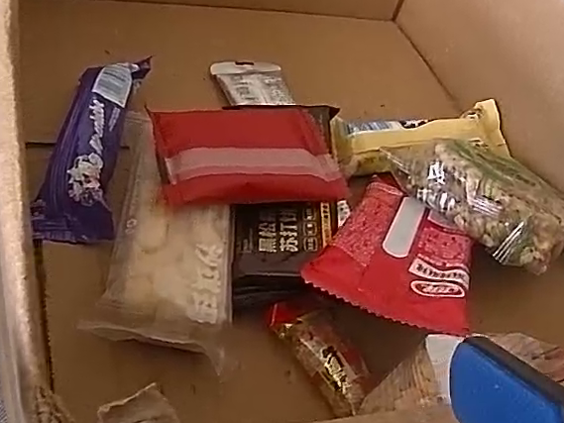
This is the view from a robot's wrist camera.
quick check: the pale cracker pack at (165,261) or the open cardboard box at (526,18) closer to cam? Going with the pale cracker pack.
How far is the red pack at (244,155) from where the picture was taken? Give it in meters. 0.312 meters, roughly.
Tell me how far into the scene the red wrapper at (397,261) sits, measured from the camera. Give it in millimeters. Roughly 288 millimeters.
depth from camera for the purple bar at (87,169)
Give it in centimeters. I'd estimate 30.4 centimeters.
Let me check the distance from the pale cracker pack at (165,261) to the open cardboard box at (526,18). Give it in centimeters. 25.5 centimeters or so.
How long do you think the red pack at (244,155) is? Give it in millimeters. About 76 millimeters.
